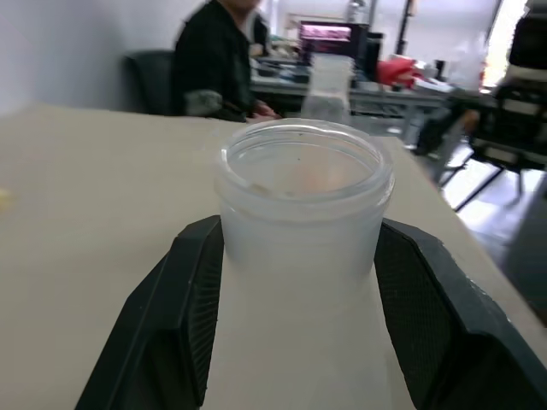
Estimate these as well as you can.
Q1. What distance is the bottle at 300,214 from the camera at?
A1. 7.6 centimeters

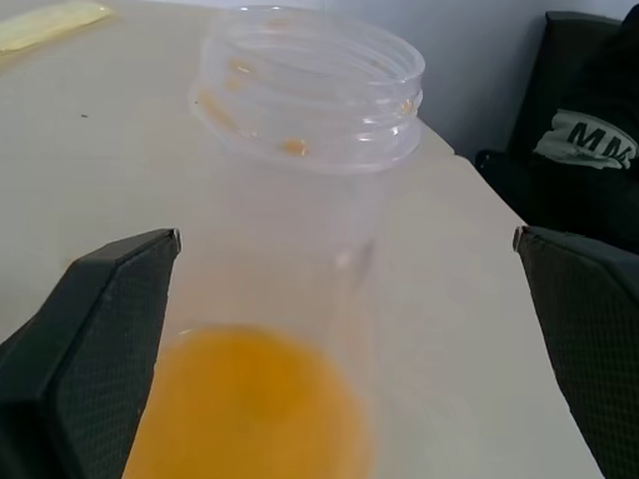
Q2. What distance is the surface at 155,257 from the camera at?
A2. 8.9 centimeters

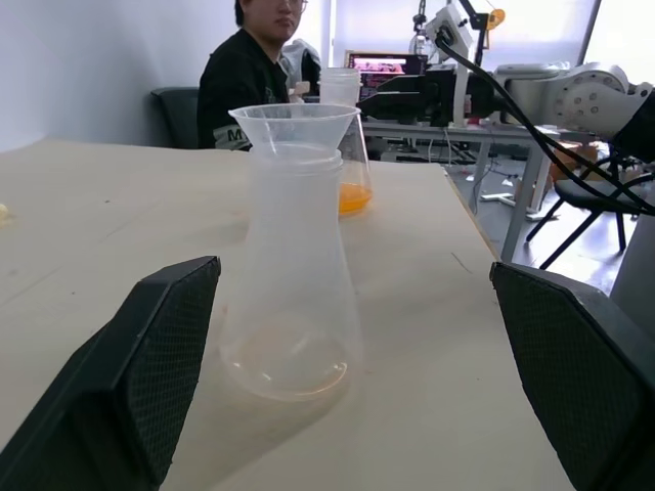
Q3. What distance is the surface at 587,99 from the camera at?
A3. 33.7 centimeters

